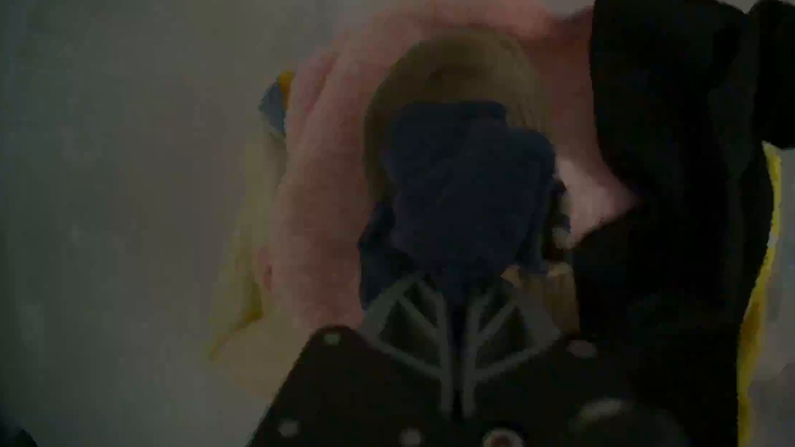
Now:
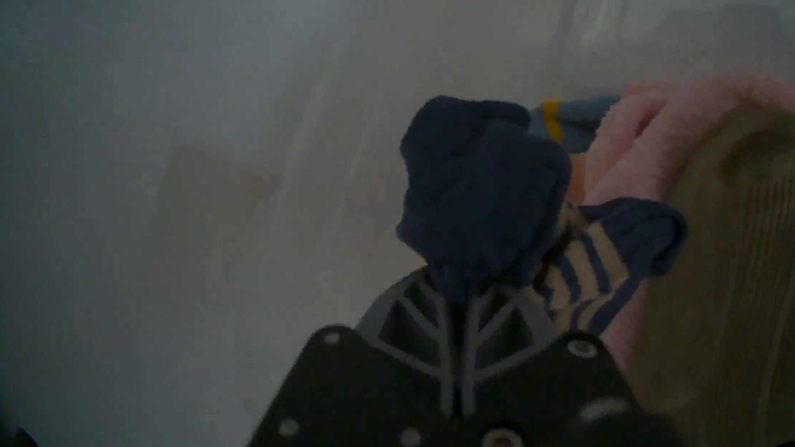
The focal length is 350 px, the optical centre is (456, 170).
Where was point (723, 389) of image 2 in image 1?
hidden
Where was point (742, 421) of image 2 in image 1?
hidden
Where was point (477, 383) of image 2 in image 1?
on the gripper
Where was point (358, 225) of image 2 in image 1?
[169, 252]
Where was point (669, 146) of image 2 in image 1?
[342, 114]
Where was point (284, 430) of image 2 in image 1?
on the gripper
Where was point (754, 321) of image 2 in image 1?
hidden
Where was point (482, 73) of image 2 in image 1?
[258, 45]
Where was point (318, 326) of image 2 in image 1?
[167, 367]
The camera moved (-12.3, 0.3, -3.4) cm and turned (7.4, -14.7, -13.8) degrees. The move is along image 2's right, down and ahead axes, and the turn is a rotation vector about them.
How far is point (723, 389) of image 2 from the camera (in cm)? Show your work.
In image 1: hidden, so can't triangulate
Depth by eye ≈ 15.8 cm
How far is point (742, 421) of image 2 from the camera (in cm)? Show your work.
In image 1: hidden, so can't triangulate
Depth by eye ≈ 14.5 cm
